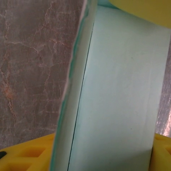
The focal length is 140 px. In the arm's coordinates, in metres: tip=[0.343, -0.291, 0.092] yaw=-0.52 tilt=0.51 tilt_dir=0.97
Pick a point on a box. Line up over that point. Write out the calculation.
Box: at (122, 89)
Spot straight below the gripper: (104, 137)
Error right in the image ≈ 0.009 m
Error up in the image ≈ 0.031 m
Image right, in the arm's axes = (cos(yaw), sin(yaw)) = (cos(-0.52), sin(-0.52)) = (0.868, -0.497)
Image up, in the arm's axes = (-sin(yaw), cos(yaw)) = (0.497, 0.868)
Move = error right * image right + error up * image up = 0.009 * (0.868, -0.497) + 0.031 * (0.497, 0.868) = (0.023, 0.022) m
Goal = tip + move = (0.343, -0.291) + (0.023, 0.022) = (0.366, -0.269) m
Distance to move = sqrt(0.023^2 + 0.022^2) = 0.032 m
Lined up before the move (within 0.02 m)? 0.032 >= 0.02, so no
